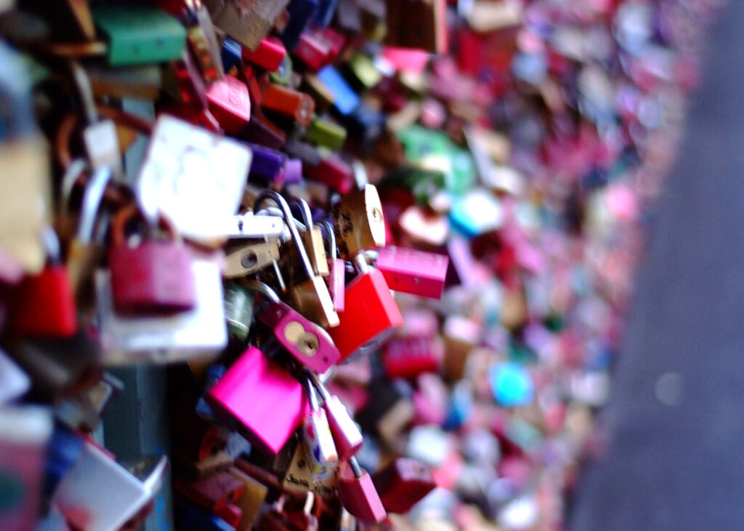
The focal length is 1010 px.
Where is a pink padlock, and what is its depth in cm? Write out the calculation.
Location: (259, 401)
Opposite edges: (229, 368), (290, 434)
Apparent span = √((290 - 229)² + (434 - 368)²) = 90 px
Real span ≈ 4.9 cm
Depth = focal length × real span / apparent span = 1010 × 4.9 / 90 = 55.0 cm
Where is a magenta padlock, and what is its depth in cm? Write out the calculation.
Location: (149, 272)
Opposite edges: (116, 215), (174, 311)
Apparent span = √((174 - 116)² + (311 - 215)²) = 112 px
Real span ≈ 4.7 cm
Depth = focal length × real span / apparent span = 1010 × 4.7 / 112 = 42.4 cm
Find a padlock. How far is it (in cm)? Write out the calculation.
Location: (312, 282)
Opposite edges: (269, 190), (327, 327)
Apparent span = √((327 - 269)² + (327 - 190)²) = 149 px
Real span ≈ 8.3 cm
Depth = focal length × real span / apparent span = 1010 × 8.3 / 149 = 56.3 cm
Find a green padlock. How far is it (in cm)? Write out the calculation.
Location: (139, 34)
Opposite edges: (93, 19), (184, 46)
Apparent span = √((184 - 93)² + (46 - 19)²) = 95 px
Real span ≈ 4.6 cm
Depth = focal length × real span / apparent span = 1010 × 4.6 / 95 = 48.9 cm
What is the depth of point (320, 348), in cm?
54.6
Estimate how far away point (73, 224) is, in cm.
44.0
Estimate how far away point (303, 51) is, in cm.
73.4
